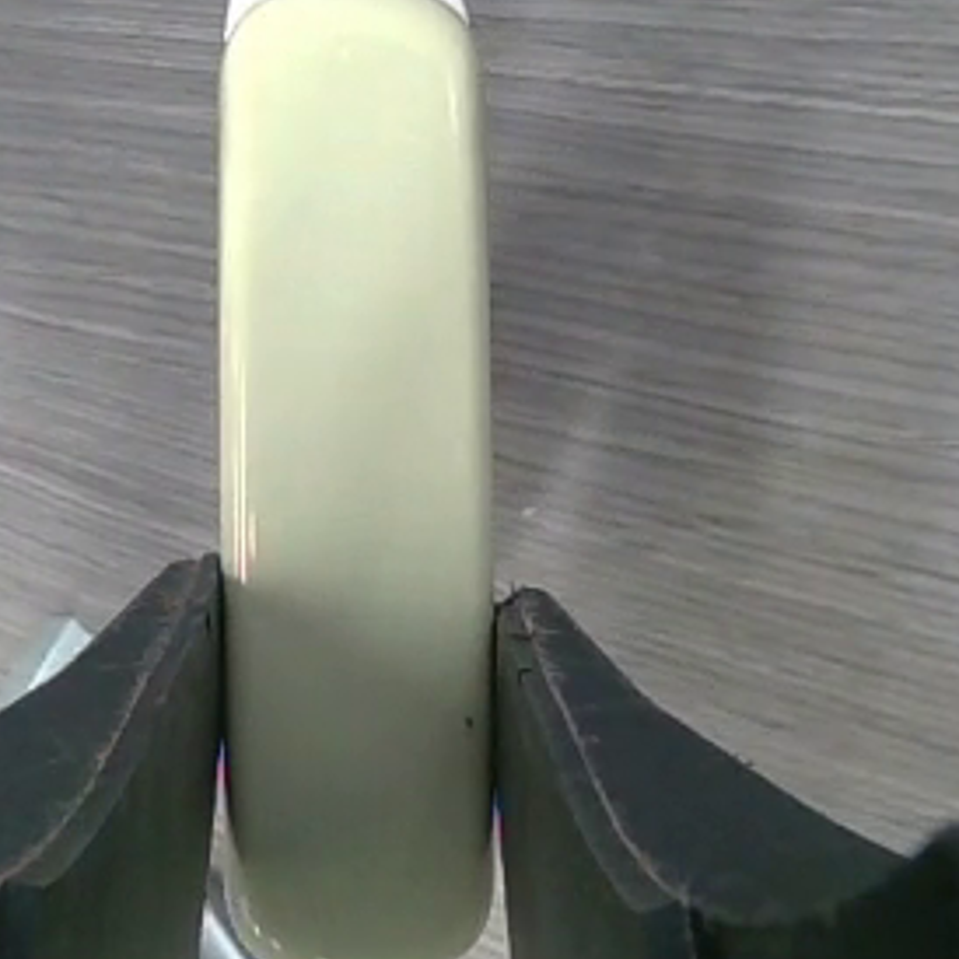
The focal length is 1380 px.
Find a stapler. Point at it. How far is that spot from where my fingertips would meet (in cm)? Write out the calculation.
Where the fingertips would meet: at (357, 615), depth ≈ 14.9 cm
Stapler: at (351, 414), depth ≈ 13.6 cm
Ahead = object depth - fingertip depth = 13.6 - 14.9 = -1.3 cm
Right of the fingertips ≈ 0.0 cm
Down from the fingertips ≈ -2.1 cm
Distance = √(ahead² + right² + down²) = √((-1.3)² + 0.0² + (-2.1)²) = 2.5 cm
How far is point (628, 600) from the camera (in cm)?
23.5
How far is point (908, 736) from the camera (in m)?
0.210
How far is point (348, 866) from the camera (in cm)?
13.6
